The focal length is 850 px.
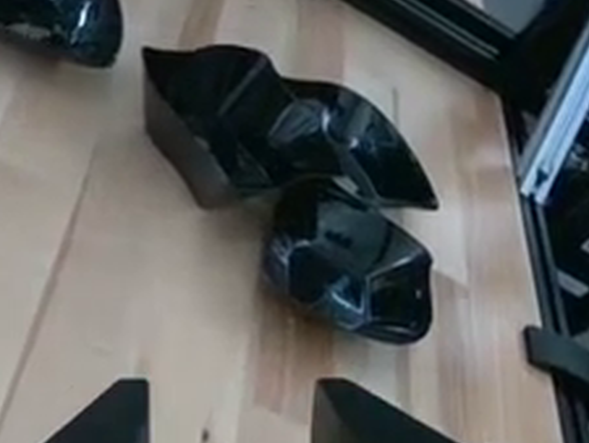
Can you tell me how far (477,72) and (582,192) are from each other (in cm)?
13.5

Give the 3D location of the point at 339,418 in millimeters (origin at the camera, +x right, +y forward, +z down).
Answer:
(5, 95, 22)

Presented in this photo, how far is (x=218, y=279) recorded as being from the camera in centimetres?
38.0

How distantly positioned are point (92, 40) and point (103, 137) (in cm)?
4.5

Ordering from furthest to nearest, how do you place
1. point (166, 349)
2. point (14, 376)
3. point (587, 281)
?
point (587, 281) → point (166, 349) → point (14, 376)

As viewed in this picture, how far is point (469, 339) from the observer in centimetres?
46.0

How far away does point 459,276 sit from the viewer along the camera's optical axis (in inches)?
19.38

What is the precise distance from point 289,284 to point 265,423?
2.50 inches

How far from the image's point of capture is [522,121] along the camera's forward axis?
668mm

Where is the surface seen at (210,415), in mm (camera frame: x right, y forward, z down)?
(-34, 329, 76)

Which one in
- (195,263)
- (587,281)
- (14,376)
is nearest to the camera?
(14,376)

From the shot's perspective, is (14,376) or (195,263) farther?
(195,263)

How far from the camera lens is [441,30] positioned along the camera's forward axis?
0.653 meters

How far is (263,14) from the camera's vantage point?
0.557 meters

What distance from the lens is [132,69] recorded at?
0.441m

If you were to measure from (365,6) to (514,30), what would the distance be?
12.5cm

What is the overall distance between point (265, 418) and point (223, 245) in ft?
0.292

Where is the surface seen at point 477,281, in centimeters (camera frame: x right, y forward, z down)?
(10.1, 50.1, 3.5)

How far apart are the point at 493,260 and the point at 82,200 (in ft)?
0.867

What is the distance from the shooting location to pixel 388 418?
95 millimetres

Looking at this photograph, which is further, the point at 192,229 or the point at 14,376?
the point at 192,229

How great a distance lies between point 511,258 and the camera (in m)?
0.537
